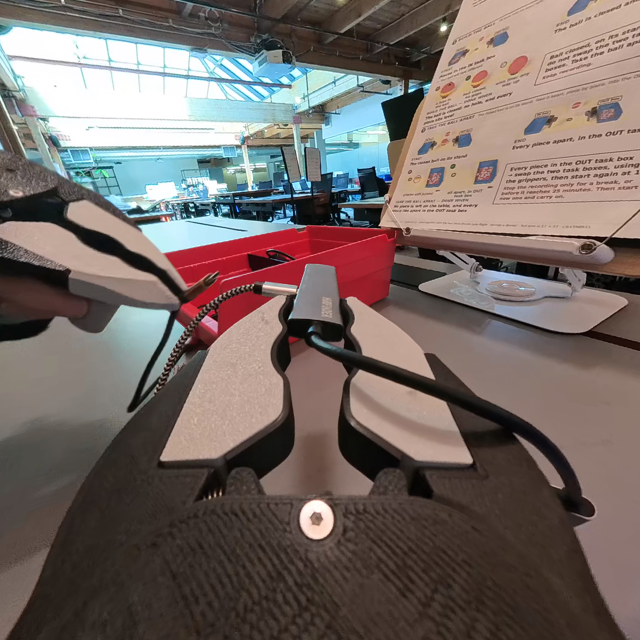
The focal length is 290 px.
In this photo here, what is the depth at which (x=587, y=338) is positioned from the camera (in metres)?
0.32

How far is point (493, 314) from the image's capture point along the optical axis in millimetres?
382

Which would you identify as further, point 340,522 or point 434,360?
point 434,360

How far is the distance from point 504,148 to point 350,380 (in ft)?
1.26

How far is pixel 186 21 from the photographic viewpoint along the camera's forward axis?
412.3 cm

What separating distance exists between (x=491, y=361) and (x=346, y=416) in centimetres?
27.5

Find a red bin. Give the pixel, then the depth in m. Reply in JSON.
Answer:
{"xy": [345, 268], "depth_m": 0.366}

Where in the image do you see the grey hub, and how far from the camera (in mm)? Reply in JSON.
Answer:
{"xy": [317, 294], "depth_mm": 136}

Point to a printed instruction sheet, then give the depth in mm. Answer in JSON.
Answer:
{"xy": [549, 104], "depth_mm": 305}

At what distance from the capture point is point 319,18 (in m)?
4.75

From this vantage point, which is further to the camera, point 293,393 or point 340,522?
point 293,393

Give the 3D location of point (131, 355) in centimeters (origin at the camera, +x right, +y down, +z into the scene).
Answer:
(-23.7, 4.4, 36.0)

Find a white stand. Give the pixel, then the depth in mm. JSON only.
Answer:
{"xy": [524, 302], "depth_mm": 401}

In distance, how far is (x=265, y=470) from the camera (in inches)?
2.93

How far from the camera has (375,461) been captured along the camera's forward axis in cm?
7.1

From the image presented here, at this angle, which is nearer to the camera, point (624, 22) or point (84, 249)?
point (84, 249)

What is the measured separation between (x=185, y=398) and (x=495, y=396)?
0.25 m

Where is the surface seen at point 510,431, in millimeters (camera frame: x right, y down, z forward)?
(45, 27, 70)

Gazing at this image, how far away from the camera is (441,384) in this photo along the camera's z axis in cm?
7.6

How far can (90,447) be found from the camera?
227mm

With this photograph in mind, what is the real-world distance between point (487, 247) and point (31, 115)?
768.1 centimetres
